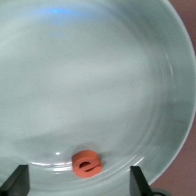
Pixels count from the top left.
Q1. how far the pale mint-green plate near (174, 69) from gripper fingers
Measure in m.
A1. About 0.108 m straight-line.

